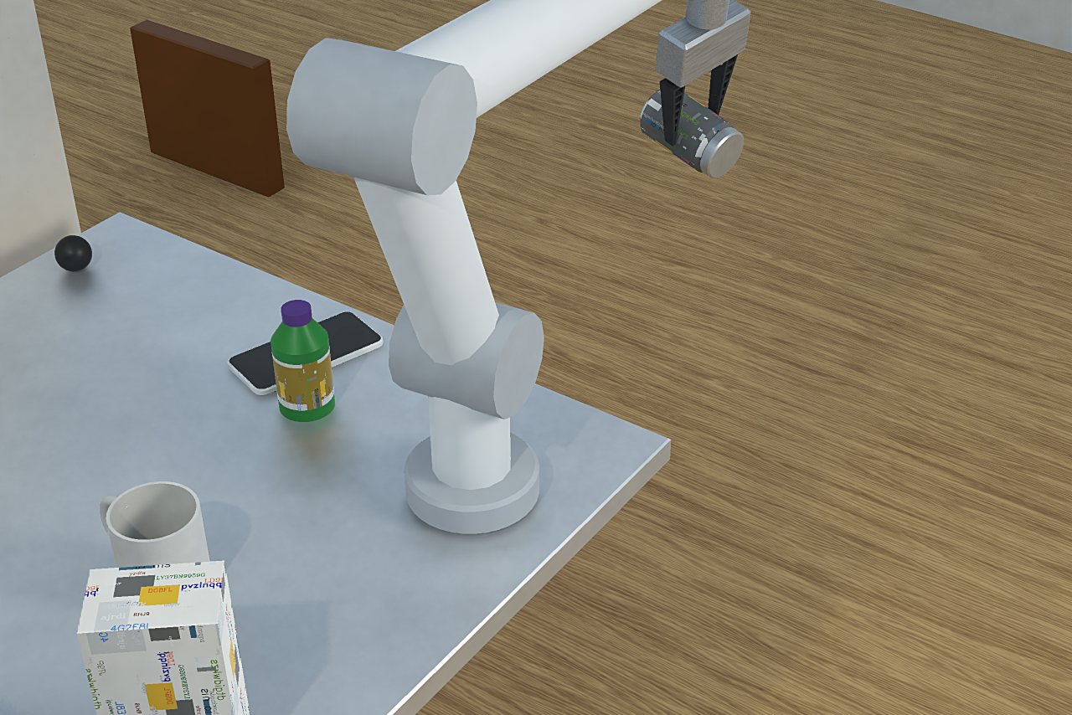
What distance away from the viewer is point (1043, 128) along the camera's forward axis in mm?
4072

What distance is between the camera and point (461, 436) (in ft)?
4.660

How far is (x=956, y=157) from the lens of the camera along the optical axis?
3.944 metres

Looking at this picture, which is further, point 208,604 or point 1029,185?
point 1029,185

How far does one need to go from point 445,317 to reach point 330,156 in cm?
21.1

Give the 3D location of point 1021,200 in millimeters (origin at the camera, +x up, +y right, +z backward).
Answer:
(380, 1176, -3764)

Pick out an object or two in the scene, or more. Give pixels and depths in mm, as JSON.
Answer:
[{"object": "ball", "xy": [73, 253], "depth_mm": 1811}, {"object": "bottle", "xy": [302, 364], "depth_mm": 1557}]

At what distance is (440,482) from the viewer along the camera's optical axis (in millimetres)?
1464

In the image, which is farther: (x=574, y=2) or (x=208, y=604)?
(x=574, y=2)

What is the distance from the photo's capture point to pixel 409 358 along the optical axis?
1.381m

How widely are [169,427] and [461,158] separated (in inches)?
22.34

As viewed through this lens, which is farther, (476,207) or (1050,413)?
(476,207)

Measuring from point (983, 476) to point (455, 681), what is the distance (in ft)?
3.594

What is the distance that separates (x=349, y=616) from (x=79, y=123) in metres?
3.078

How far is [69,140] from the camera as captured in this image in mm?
4057

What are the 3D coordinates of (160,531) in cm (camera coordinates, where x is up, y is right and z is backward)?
(-15.8, -34.1, -140.9)

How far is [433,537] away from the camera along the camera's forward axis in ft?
4.768

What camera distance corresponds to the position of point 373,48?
1.148 meters
